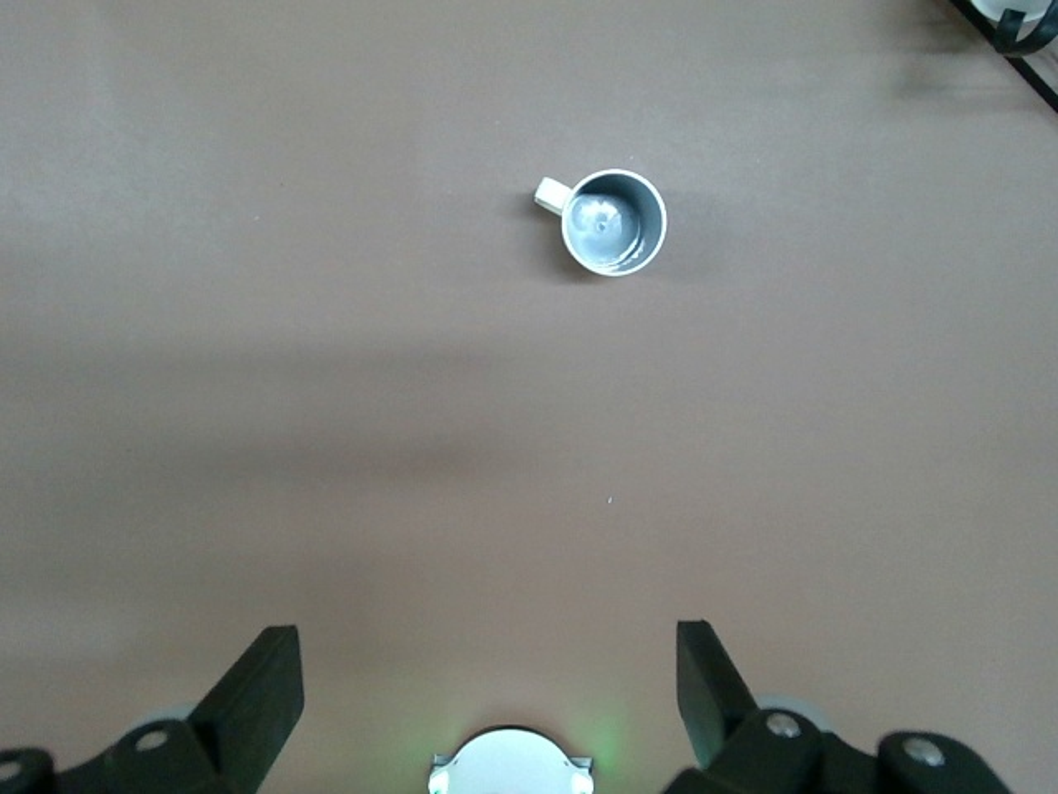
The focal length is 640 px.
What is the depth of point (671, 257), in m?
0.600
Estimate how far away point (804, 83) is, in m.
0.563
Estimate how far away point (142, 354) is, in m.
0.625
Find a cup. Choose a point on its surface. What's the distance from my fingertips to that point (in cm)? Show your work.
Where the fingertips would meet: pixel (491, 632), depth ≈ 16.4 cm
Cup: pixel (615, 219), depth ≈ 58.2 cm
Ahead = object depth − fingertip depth = 58.2 − 16.4 = 41.8 cm
Right of the fingertips ≈ 8.6 cm
Down from the fingertips ≈ -22.4 cm
Straight-line distance = √(ahead² + right² + down²) = √(41.8² + 8.6² + (-22.4)²) = 48.2 cm
